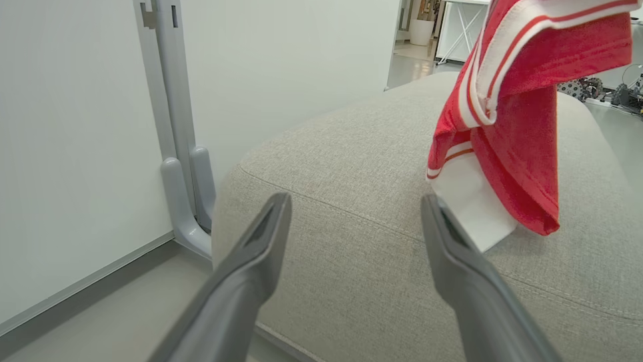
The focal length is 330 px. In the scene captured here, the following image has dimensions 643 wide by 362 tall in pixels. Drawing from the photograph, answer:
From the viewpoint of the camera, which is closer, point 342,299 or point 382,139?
point 342,299

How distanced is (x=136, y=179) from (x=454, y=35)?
163.04 inches

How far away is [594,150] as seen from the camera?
1.605ft

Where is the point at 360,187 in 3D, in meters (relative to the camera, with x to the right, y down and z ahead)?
(0.045, 0.008, 0.368)

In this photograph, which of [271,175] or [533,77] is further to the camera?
[271,175]

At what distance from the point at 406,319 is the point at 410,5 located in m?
5.123

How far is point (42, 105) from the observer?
17.93 inches

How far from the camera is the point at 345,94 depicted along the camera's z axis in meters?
1.139

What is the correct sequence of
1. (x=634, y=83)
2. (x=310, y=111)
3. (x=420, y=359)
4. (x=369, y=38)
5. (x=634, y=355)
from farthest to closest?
(x=634, y=83) > (x=369, y=38) > (x=310, y=111) > (x=420, y=359) > (x=634, y=355)

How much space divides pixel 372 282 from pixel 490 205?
0.448ft

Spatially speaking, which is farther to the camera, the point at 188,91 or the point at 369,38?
the point at 369,38

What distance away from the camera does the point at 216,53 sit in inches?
26.04

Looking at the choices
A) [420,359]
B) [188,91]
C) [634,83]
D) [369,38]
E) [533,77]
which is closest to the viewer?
[533,77]

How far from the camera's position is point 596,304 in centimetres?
25.0

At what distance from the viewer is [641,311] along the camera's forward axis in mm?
241

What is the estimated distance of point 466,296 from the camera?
7.2 cm

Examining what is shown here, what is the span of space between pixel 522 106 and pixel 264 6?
2.094 feet

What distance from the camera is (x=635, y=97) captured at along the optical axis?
8.166 feet

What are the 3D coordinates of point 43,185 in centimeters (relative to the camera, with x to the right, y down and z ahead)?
(-39.8, 0.7, 48.2)

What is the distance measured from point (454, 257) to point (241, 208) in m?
0.364

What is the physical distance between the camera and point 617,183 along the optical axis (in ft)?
1.286

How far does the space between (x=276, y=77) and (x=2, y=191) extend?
22.11 inches

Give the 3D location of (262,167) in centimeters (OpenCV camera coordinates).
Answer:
(-7.4, -1.8, 42.6)
